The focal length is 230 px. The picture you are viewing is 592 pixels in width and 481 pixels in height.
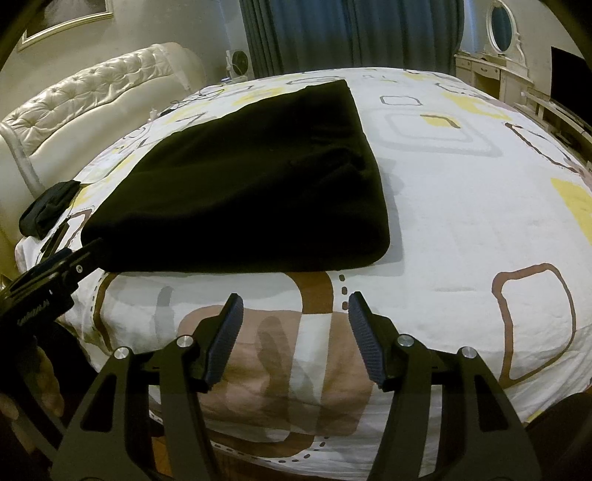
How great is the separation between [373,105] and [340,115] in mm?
367

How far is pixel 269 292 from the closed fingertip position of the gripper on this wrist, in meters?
0.033

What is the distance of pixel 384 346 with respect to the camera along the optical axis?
73mm

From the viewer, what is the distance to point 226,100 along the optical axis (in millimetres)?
855

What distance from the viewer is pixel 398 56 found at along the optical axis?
2.027 metres

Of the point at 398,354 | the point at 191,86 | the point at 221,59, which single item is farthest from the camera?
the point at 221,59

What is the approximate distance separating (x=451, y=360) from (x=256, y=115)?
0.846 ft

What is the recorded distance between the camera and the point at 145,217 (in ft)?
0.487

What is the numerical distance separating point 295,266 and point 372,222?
6.3 centimetres

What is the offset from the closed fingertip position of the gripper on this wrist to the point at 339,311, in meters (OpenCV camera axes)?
(0.025, 0.009, 0.007)

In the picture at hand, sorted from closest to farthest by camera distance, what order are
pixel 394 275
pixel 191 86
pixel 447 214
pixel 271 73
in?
1. pixel 394 275
2. pixel 447 214
3. pixel 191 86
4. pixel 271 73

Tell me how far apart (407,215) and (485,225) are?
0.277ft

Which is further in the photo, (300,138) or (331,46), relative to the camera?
(331,46)

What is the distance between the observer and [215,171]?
7.59 inches

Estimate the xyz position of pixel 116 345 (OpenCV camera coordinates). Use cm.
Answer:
(-15.5, 9.1, 13.1)

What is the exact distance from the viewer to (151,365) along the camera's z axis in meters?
0.063

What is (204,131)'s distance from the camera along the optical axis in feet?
0.778

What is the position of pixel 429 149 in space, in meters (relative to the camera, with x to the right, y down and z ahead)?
(0.190, -0.131, 0.270)

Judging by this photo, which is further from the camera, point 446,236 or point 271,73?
point 271,73

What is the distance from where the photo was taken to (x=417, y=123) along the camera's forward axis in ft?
1.154

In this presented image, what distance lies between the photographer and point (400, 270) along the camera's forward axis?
0.149m

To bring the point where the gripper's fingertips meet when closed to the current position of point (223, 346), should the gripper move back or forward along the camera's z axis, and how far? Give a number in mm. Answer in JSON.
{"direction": "back", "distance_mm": 47}

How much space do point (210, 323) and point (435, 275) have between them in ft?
0.479

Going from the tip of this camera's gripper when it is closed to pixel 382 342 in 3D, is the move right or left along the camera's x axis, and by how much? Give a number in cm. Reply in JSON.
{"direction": "right", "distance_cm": 3.1}

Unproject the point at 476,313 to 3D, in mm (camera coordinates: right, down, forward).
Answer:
(121, 50, 112)

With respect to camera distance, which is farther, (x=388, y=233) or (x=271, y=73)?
(x=271, y=73)

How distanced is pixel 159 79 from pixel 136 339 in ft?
5.609
